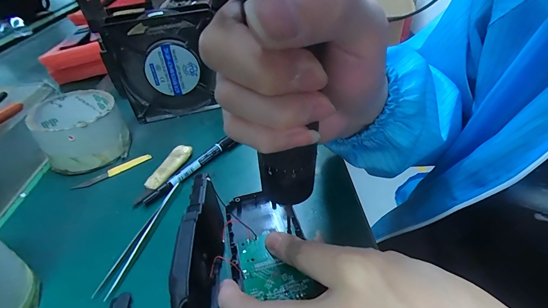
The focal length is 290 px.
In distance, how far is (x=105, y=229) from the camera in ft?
0.81

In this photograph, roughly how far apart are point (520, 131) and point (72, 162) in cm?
38.5

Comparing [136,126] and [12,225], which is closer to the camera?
[12,225]

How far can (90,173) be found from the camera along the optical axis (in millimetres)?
301

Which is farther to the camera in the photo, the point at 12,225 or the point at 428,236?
the point at 428,236

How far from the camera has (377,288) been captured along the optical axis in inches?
4.89

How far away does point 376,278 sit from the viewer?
0.412ft

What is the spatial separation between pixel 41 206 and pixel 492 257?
0.42 metres

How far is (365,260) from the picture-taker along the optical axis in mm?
129

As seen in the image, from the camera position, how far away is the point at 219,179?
308 millimetres

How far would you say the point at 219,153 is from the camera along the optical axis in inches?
12.14

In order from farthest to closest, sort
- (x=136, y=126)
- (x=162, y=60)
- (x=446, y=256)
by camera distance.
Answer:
(x=136, y=126) → (x=162, y=60) → (x=446, y=256)

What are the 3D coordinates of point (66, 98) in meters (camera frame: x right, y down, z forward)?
(-0.229, -0.061, 0.323)

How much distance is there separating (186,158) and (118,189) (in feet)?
0.23

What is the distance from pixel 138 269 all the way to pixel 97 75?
431mm

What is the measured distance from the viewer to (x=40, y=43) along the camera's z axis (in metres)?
0.76

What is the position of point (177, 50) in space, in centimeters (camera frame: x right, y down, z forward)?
(-10.9, -11.7, 33.1)

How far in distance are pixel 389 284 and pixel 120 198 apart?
242mm

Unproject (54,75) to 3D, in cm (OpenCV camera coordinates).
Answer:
(-37.3, -13.4, 49.9)

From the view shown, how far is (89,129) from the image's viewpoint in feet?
0.92

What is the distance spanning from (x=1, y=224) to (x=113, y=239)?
0.11 m

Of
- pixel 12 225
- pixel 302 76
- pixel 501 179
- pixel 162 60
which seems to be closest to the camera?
pixel 302 76

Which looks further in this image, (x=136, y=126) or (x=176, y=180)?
(x=136, y=126)
